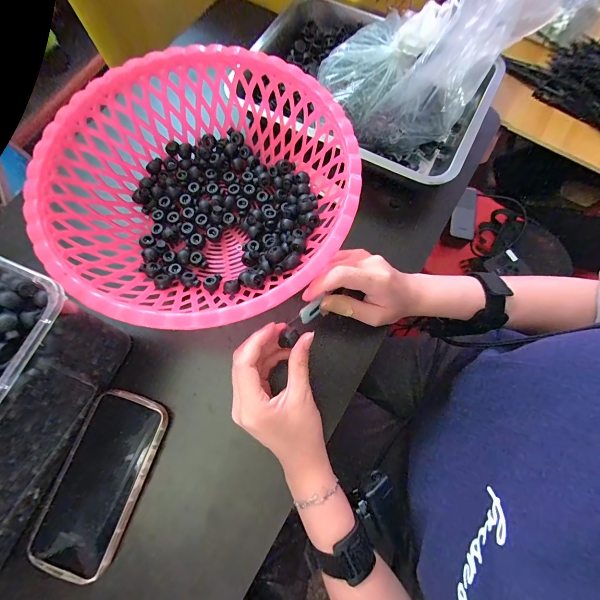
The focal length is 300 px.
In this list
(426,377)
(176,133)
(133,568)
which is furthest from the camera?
(426,377)

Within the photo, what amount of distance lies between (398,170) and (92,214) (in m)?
0.344

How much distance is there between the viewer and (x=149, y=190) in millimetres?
355

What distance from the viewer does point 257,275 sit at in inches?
12.31

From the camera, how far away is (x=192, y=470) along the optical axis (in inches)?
11.82

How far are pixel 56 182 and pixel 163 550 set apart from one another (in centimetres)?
37.1

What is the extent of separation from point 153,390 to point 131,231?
0.611 feet

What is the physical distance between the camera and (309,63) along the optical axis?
1.437 feet

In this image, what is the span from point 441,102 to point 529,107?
0.554 metres

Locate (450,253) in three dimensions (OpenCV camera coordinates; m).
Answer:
(0.343, -0.105, 0.672)

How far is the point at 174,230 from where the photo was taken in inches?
13.54

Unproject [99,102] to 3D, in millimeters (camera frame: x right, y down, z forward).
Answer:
(-214, -210, 315)

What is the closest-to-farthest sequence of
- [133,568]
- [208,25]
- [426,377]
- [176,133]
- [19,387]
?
[19,387] → [133,568] → [176,133] → [426,377] → [208,25]

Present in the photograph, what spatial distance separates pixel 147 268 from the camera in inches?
12.71

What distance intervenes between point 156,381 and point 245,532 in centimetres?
17.3

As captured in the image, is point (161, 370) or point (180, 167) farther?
point (180, 167)

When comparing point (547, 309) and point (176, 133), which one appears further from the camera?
point (176, 133)

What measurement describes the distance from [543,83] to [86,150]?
1000mm

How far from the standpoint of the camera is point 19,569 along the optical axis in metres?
0.266

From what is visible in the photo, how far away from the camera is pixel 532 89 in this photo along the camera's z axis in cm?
73.5

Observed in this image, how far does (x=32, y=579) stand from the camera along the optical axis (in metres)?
0.263

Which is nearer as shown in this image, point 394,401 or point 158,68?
point 158,68

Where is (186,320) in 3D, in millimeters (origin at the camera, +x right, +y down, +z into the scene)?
(-91, 16, 237)
